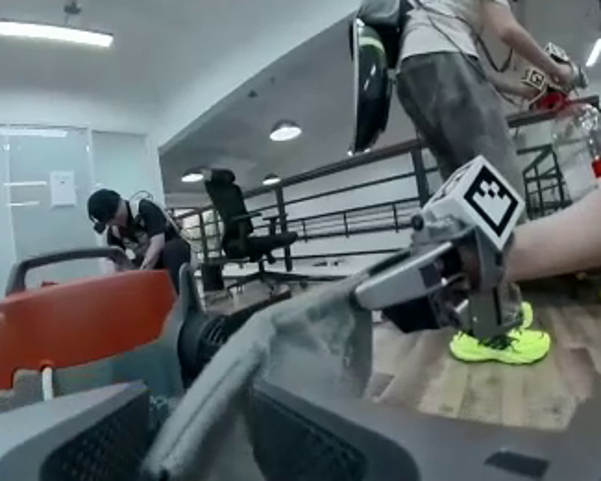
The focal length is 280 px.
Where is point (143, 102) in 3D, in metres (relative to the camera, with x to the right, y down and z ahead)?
(-2.414, -2.323, 3.767)

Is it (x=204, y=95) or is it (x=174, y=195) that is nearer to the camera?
(x=204, y=95)

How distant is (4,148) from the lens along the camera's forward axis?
2.06 metres

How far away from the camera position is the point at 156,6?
8.962 feet

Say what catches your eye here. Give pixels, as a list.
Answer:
- vacuum (74, 322)

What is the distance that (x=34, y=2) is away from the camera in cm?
166.9

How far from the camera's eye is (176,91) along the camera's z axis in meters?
3.56

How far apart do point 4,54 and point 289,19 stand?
3.81m

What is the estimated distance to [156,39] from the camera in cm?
324.3

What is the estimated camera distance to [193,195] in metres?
6.64

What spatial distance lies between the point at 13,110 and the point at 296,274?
4109 millimetres

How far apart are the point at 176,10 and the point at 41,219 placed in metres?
3.42

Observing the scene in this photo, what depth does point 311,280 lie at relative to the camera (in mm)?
2563

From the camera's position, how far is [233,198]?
247.7cm

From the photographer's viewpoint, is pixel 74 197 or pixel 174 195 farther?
pixel 174 195

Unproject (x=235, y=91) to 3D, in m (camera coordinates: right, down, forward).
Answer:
(-0.666, -1.756, 3.000)

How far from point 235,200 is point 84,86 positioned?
3195 millimetres
